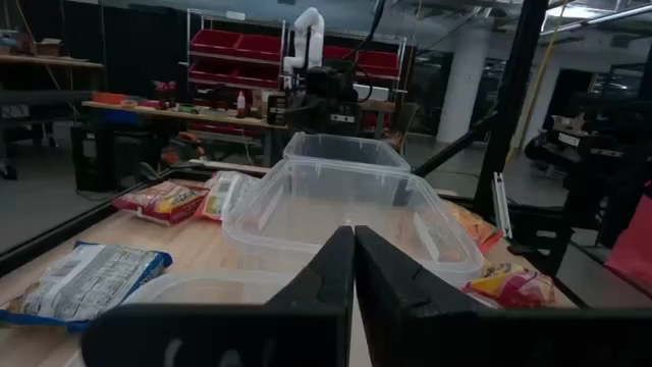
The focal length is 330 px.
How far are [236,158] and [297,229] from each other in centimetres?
349.1

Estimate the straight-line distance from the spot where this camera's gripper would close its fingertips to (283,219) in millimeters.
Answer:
324

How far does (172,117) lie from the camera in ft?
9.435

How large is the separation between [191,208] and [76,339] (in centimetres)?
29.0

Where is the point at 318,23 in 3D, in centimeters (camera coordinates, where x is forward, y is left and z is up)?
(251.4, 7.5, 124.3)

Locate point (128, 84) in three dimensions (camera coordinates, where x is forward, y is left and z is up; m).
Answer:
(4.210, 2.567, 1.317)

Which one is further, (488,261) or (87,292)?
(488,261)

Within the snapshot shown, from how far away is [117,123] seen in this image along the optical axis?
288.9 centimetres

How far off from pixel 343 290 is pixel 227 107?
351.1 cm

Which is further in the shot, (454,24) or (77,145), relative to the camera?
(454,24)

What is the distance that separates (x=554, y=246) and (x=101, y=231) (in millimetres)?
939

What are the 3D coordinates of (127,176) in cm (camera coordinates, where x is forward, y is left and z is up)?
(284.8, 174.2, 8.3)

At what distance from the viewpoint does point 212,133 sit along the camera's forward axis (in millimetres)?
3409

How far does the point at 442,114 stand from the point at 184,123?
169.14 inches

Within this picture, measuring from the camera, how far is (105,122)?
2.861 m

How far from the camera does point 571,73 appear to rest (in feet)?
16.058

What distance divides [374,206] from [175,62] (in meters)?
4.685

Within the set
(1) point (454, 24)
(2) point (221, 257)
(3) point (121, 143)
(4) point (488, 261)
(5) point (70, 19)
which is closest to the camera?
(2) point (221, 257)

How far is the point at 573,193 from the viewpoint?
797 millimetres

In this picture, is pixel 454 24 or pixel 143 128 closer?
pixel 143 128

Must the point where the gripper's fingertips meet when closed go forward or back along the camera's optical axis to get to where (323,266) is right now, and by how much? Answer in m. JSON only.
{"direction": "back", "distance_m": 0.034}

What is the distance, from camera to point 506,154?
735 mm

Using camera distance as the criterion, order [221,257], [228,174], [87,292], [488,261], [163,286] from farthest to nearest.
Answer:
[228,174], [488,261], [221,257], [87,292], [163,286]

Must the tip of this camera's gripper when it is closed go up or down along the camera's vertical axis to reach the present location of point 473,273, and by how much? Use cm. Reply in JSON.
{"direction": "down", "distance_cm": 3.9}

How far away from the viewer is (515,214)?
77.3 cm

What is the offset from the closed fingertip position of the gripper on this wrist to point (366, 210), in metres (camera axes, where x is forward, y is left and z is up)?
(0.350, -0.043, -0.014)

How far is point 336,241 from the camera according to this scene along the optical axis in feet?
0.302
